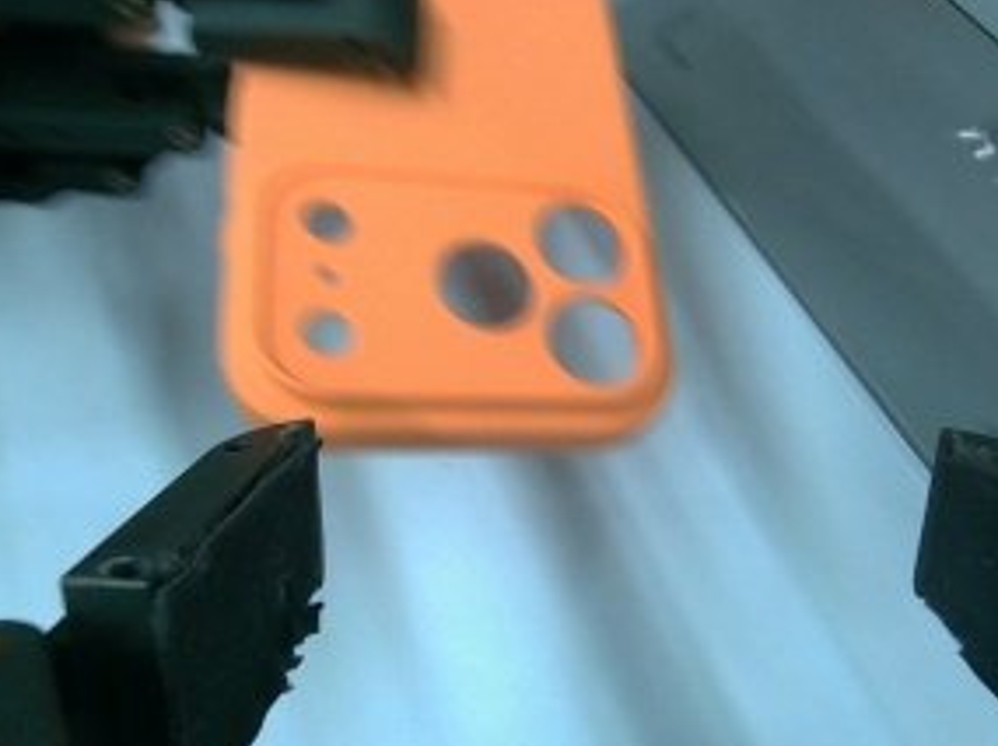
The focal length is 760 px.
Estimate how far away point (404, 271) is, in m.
0.132
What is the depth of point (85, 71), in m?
0.150
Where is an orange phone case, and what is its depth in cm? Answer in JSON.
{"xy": [446, 316], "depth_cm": 13.2}
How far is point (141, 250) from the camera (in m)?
0.245
